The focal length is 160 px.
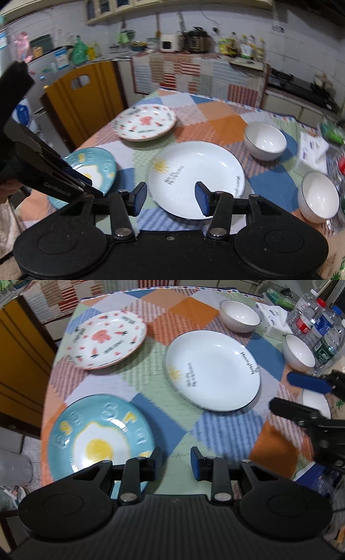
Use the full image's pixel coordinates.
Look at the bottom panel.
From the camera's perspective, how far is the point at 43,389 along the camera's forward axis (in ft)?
1.489

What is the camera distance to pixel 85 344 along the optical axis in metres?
0.329

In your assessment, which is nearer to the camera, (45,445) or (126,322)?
(45,445)

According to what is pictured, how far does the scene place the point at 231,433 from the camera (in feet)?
0.947

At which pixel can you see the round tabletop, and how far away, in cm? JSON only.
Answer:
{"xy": [151, 381], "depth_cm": 31.4}

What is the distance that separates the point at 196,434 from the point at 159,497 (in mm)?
227

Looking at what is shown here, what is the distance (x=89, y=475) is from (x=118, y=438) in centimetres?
19.2

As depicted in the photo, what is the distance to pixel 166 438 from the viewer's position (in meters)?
0.278

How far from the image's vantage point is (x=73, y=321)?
1.216 feet

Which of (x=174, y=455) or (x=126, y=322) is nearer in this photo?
(x=174, y=455)

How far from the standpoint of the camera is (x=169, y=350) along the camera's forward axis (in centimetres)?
30.5

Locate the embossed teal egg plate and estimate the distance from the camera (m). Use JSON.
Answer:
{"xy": [101, 437], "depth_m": 0.263}

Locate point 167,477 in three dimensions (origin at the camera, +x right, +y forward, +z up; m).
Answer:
(-0.012, 0.255, -0.104)

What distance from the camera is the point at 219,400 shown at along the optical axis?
0.978ft

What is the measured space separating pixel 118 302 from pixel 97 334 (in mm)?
176

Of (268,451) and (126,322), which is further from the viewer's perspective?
(126,322)

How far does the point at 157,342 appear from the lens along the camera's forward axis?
351 mm

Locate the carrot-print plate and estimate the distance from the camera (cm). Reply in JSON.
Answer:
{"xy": [106, 338], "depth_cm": 33.8}

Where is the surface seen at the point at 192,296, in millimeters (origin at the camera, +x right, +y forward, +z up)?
(59, 439, 404)

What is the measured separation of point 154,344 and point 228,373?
0.590ft
